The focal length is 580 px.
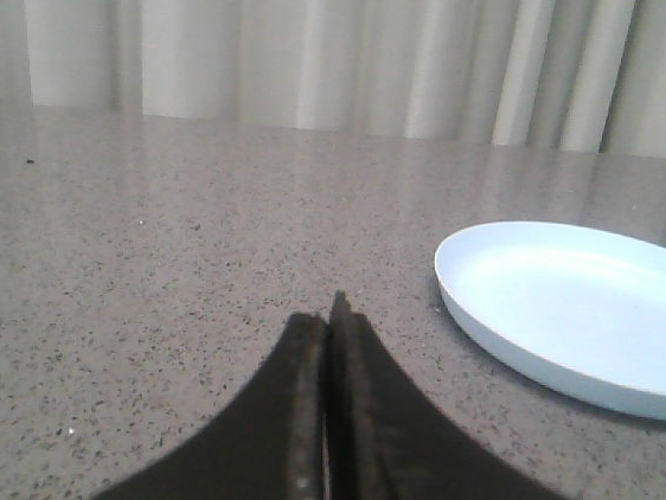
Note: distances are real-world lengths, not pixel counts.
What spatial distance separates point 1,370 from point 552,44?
0.647m

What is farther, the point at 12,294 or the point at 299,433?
the point at 12,294

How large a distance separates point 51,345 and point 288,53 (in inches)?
19.03

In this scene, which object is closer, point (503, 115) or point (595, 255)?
point (595, 255)

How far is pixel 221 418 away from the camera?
0.079 metres

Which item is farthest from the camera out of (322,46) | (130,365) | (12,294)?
(322,46)

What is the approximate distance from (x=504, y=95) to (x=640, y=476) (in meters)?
0.546

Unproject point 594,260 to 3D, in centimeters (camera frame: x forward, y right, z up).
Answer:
(39.2, 17.5, -0.6)

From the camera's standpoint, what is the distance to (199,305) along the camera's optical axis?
0.988 ft

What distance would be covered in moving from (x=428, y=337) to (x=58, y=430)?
0.169 m

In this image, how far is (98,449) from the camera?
209 mm

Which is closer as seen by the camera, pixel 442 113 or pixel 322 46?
pixel 322 46

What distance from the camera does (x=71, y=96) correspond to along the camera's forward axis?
26.26 inches

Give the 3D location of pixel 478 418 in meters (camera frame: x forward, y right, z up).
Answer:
(0.244, 0.060, -0.069)

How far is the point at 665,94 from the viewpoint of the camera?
701 mm

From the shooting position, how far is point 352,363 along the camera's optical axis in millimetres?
97

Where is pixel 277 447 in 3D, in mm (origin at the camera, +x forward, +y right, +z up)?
(71, -7, -24)

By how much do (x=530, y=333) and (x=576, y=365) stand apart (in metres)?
0.028

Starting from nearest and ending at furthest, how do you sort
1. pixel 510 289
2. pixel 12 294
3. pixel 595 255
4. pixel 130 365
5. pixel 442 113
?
pixel 130 365 < pixel 12 294 < pixel 510 289 < pixel 595 255 < pixel 442 113

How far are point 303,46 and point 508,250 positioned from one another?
37.8cm

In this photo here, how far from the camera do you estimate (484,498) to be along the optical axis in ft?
0.205

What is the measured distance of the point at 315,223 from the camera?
41.8cm

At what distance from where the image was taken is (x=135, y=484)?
0.063 metres
